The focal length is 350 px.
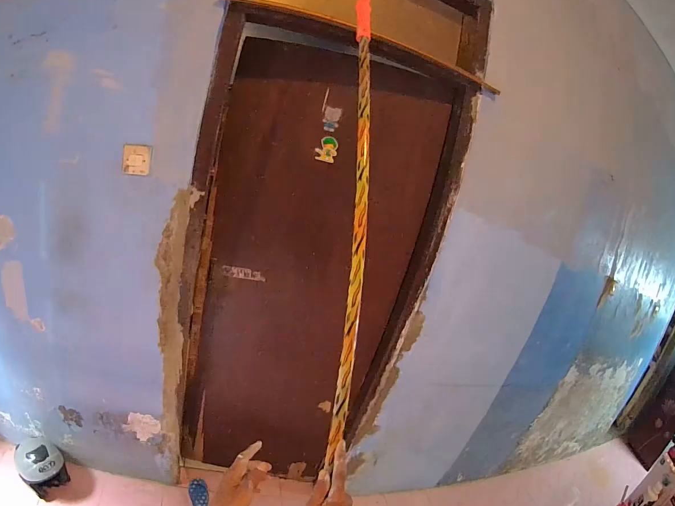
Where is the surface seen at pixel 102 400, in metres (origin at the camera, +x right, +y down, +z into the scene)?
(-0.892, 0.568, 1.047)

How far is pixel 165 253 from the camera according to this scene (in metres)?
0.96

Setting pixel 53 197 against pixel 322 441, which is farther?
pixel 322 441

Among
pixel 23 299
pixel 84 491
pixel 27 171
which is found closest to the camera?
pixel 27 171

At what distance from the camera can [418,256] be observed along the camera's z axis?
120.8 cm

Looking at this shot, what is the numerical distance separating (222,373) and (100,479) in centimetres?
83.7

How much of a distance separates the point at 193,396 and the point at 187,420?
6.37 inches

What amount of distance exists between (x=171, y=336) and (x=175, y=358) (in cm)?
9.4

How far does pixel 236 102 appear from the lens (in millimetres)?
1048

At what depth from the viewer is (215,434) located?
4.642 feet

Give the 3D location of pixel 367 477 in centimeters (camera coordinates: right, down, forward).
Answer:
(20.1, 110.5, 150.3)

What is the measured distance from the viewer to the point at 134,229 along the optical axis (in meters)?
0.92

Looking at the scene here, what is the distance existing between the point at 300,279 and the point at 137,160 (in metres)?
0.68

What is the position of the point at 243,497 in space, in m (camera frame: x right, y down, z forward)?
(-0.117, 0.340, 0.392)

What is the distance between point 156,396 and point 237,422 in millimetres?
433

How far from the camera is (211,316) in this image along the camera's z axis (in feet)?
4.13

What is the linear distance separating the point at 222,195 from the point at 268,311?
45.3cm

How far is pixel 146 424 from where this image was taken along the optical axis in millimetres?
1121

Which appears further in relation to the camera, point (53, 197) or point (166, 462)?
point (166, 462)

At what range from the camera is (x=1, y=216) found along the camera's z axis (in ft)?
2.46

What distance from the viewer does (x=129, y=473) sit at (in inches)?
45.94

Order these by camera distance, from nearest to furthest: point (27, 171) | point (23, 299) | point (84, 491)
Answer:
point (27, 171) → point (23, 299) → point (84, 491)

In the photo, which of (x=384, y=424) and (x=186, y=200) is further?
(x=384, y=424)
